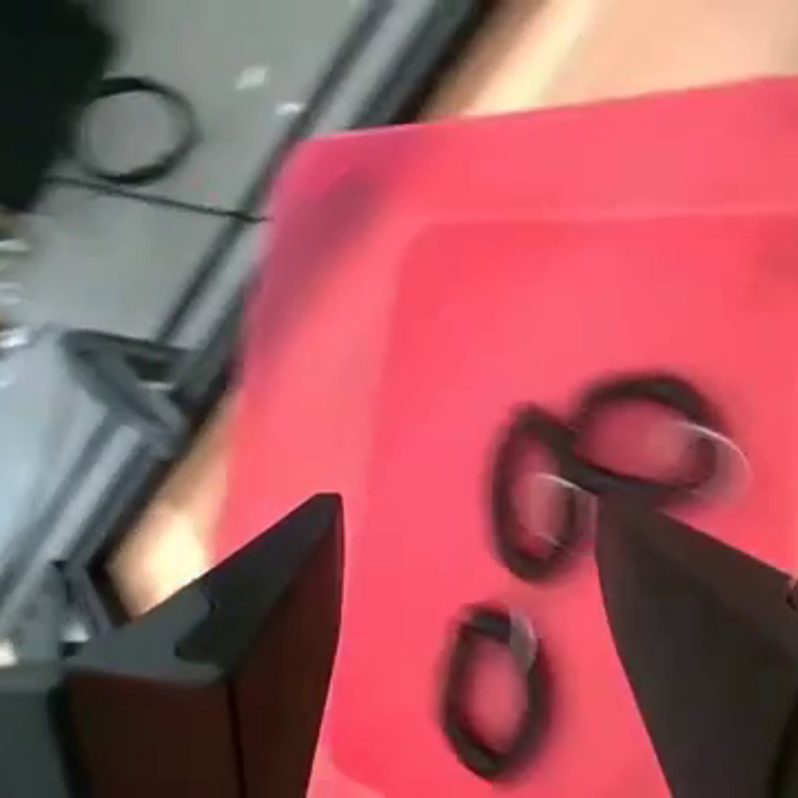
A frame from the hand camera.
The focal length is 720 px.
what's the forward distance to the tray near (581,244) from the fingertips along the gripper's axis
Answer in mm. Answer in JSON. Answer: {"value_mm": 175}
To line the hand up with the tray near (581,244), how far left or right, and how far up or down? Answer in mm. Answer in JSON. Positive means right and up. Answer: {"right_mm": 53, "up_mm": 20}
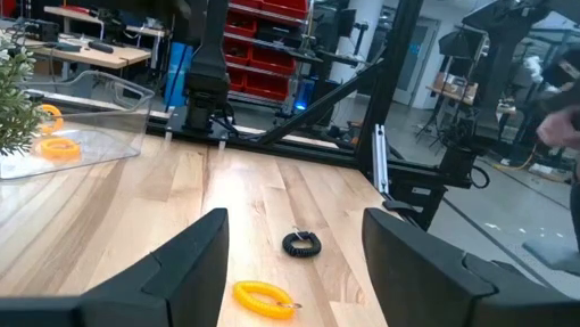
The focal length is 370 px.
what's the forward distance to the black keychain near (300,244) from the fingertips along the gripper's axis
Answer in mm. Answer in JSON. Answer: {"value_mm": 309}
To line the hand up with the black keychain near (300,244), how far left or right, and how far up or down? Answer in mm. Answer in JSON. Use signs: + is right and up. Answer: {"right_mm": 35, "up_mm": -202}
